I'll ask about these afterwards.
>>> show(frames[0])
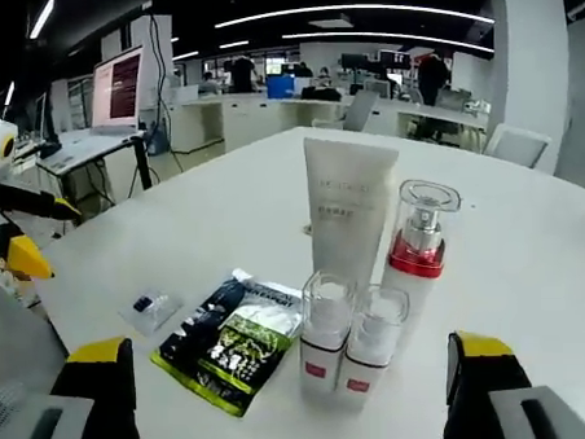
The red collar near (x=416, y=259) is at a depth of 6.1 in.
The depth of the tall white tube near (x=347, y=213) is 6.9 in.
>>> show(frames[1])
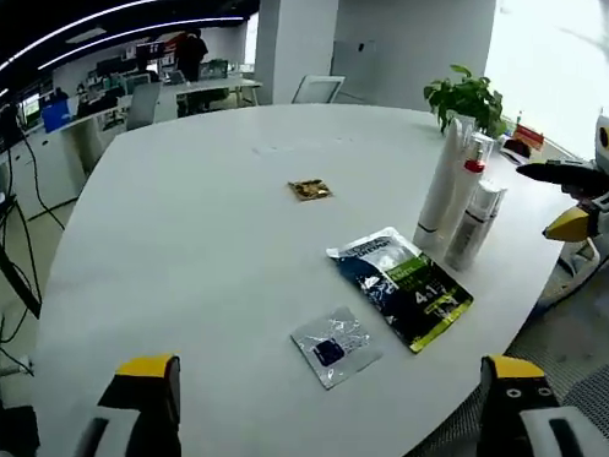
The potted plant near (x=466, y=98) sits 31.2 in from the camera.
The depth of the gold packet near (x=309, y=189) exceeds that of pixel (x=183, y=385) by 10.8 in.
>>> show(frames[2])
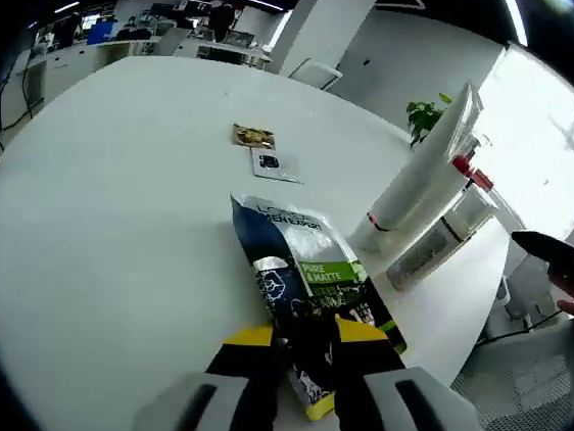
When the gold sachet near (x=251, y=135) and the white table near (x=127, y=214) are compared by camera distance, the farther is the gold sachet.
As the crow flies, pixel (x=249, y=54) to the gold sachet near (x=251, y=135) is 90.5 in.
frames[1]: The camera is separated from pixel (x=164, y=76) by 124.8 in.
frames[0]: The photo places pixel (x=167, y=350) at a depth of 9.2 in.
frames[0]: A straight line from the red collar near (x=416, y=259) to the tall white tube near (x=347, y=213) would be 2.1 in long.
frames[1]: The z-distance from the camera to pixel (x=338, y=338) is 8.9 in.
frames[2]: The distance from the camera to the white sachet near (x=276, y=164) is 10.4 in.
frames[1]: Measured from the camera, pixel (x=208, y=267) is 11.4 in away.
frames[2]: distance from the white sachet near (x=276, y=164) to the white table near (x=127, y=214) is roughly 7.1 in
